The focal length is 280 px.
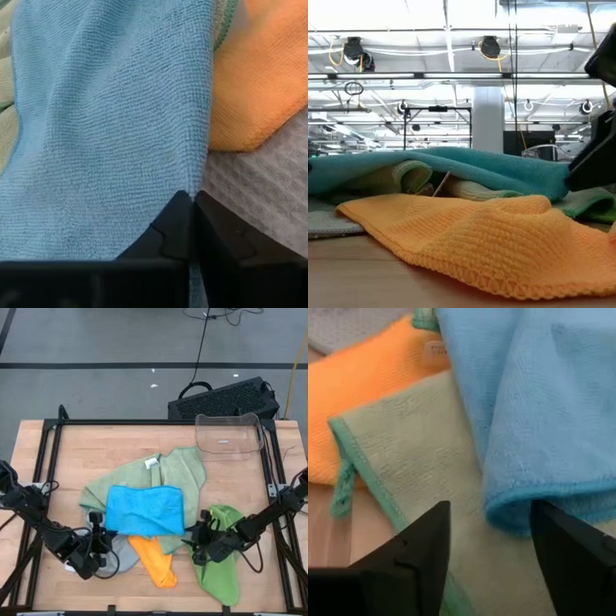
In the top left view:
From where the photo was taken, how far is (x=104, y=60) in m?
0.169

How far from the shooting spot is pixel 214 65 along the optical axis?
15.9 cm

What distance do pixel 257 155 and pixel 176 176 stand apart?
0.147ft

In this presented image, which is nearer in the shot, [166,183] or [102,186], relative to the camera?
[166,183]

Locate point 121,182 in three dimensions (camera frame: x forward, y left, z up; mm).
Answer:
(143, 17, -15)

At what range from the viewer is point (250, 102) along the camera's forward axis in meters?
0.144

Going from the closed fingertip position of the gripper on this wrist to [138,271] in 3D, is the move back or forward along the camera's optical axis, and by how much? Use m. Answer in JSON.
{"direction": "back", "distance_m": 0.074}

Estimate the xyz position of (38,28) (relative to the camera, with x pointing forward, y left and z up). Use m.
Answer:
(0.225, 0.093, 0.100)

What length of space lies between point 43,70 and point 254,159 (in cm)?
16.9

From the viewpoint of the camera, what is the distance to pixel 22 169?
18.0cm

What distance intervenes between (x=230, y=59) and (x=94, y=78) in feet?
0.264

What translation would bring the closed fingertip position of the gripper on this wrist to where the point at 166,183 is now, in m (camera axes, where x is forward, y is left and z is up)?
(0.018, 0.009, 0.006)

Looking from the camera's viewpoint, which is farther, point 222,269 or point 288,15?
point 288,15

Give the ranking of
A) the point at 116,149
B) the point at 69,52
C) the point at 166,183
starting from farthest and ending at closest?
the point at 69,52, the point at 116,149, the point at 166,183

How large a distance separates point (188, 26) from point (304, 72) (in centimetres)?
6.3

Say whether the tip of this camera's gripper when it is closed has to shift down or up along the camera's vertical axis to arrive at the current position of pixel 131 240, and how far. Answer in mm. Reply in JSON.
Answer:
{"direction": "down", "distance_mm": 21}

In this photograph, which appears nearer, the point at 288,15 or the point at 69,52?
the point at 288,15

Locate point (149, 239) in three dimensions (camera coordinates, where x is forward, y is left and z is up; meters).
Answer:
(0.067, 0.001, -0.021)

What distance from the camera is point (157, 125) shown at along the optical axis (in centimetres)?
13.5

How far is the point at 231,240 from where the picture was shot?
0.214 ft

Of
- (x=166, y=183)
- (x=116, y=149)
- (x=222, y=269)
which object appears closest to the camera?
(x=222, y=269)

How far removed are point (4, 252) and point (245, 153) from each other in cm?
15.1

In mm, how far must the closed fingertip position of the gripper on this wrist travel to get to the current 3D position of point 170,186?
19

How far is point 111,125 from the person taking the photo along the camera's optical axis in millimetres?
152

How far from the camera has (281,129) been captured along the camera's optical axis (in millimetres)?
135

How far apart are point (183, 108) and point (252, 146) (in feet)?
0.137

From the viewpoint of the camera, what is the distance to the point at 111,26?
17.0 centimetres
